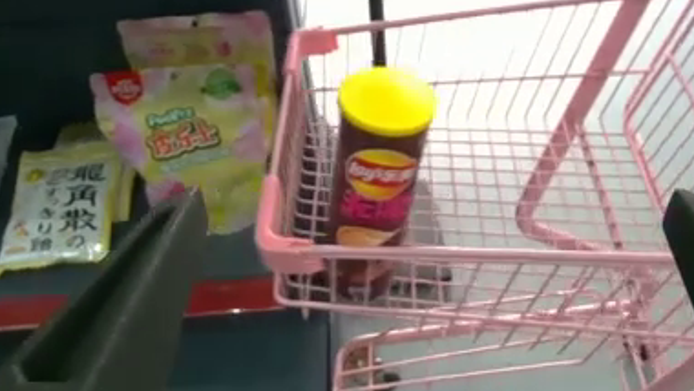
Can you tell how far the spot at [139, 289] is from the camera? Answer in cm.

9.2 cm

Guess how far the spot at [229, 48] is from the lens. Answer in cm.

71.7 cm

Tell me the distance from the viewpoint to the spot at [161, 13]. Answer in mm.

767 mm

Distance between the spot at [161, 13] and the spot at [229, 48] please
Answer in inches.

4.6 in

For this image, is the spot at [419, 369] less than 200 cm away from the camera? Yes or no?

yes

